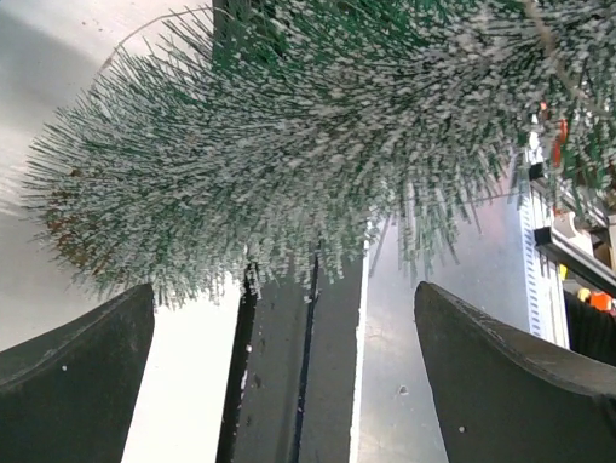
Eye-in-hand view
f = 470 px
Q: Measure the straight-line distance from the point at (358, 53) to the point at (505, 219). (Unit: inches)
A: 25 inches
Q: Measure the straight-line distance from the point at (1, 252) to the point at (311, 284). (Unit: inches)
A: 10 inches
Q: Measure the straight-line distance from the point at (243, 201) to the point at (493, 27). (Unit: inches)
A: 4 inches
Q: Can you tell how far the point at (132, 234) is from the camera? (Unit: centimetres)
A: 22 centimetres
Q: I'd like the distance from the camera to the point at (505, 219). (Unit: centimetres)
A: 71 centimetres
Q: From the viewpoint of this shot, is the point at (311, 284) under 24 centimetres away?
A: no
